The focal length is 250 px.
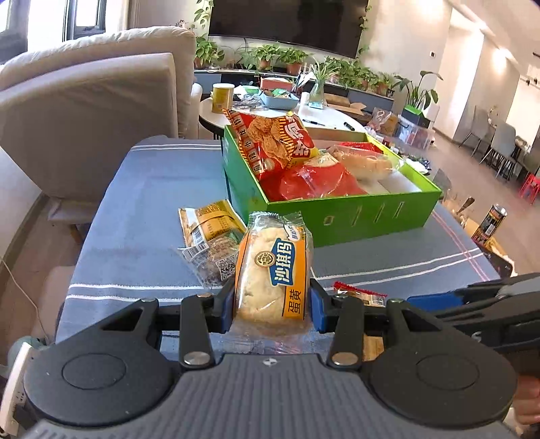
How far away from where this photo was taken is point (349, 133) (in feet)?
1.415

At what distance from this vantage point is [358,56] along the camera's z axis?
88.59 inches

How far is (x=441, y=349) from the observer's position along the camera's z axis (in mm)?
54

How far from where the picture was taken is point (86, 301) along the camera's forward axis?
0.179 metres

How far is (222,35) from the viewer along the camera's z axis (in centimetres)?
187.2

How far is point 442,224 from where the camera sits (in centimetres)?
36.5

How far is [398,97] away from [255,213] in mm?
3212

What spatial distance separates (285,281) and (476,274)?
1.117 ft

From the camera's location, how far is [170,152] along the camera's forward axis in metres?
0.402

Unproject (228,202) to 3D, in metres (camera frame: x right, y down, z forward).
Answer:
(-0.050, -0.029, 0.302)

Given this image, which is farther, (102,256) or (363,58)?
(363,58)

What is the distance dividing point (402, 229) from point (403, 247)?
0.117 ft

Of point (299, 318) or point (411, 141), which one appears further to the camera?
point (411, 141)

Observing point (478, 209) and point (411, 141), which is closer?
point (478, 209)

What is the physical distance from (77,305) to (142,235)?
0.353 feet

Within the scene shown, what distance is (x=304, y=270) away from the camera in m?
0.137

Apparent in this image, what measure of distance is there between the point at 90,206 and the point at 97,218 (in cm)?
63.9

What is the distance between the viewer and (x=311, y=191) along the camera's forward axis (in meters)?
0.267

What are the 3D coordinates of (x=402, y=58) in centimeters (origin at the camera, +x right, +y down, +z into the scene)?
(163.2, -206.8, 229.6)

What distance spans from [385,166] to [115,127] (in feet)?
1.834

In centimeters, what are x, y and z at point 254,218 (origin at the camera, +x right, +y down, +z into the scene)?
(-1.1, -0.5, 17.3)

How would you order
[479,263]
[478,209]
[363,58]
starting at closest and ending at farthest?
[479,263] → [478,209] → [363,58]

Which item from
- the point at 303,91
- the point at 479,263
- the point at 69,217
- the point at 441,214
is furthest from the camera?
the point at 303,91
